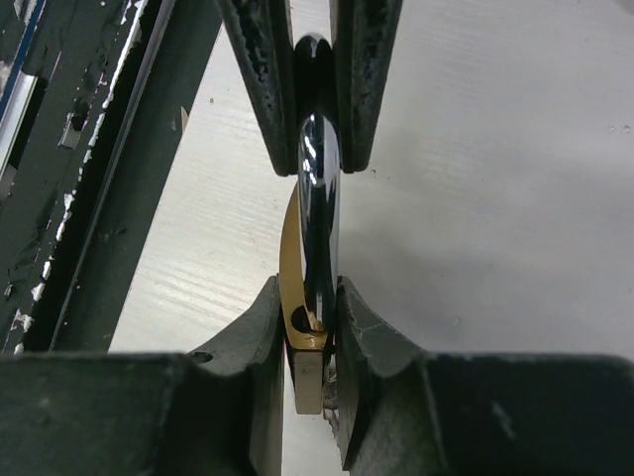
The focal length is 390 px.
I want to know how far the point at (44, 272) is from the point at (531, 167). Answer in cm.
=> About 24.0 cm.
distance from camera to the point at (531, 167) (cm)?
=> About 16.4 cm.
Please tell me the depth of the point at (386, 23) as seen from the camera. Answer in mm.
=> About 55 mm.
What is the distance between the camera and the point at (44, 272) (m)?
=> About 0.198 m.
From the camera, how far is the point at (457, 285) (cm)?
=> About 16.5 cm.
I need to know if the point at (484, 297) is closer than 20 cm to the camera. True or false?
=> True.
